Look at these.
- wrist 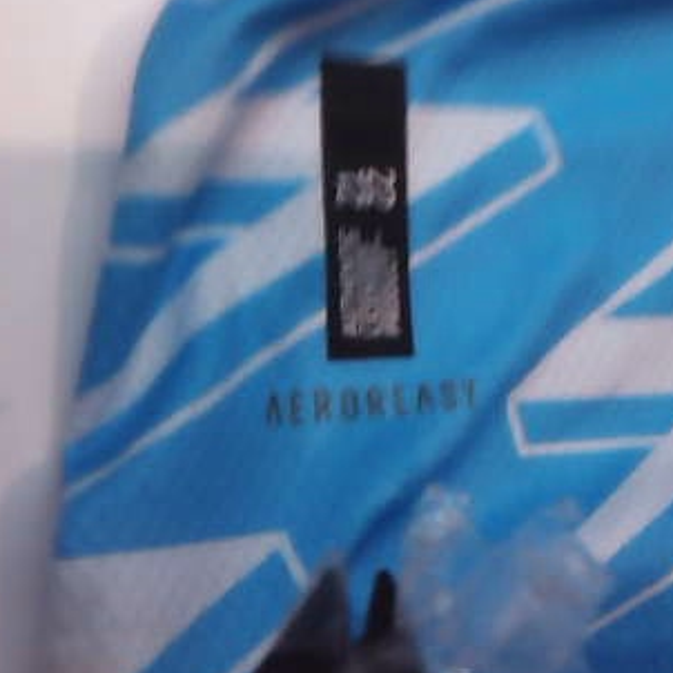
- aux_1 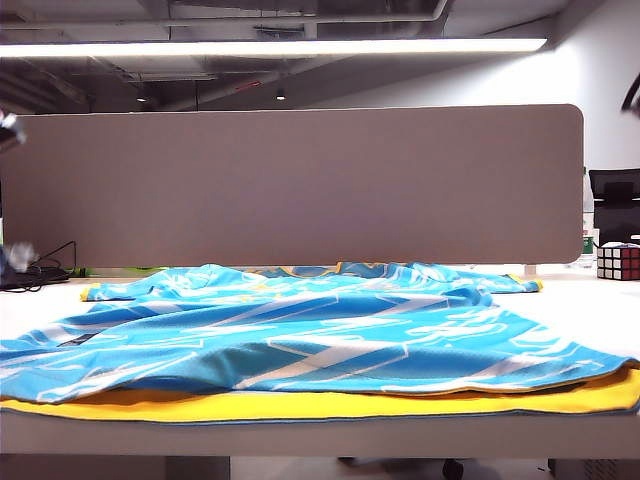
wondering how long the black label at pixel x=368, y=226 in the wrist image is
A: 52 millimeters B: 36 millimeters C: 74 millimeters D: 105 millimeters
A
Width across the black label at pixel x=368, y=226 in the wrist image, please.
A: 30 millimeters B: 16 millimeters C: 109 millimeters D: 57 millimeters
B
